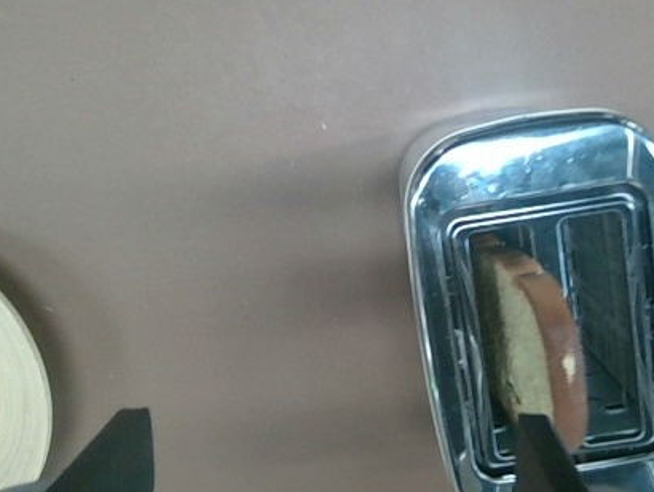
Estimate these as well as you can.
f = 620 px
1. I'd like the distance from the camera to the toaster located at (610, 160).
32.5 cm.
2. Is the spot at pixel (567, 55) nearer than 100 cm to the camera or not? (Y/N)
Y.
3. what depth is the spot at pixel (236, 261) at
54.8 cm.
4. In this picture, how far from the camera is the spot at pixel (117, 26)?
51.5 cm.
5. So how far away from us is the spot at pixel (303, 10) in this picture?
49.8 cm.
